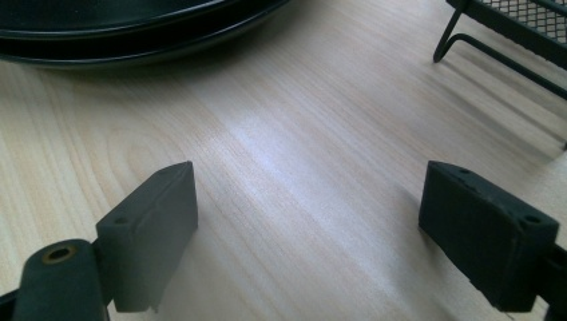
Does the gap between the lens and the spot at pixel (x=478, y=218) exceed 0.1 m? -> No
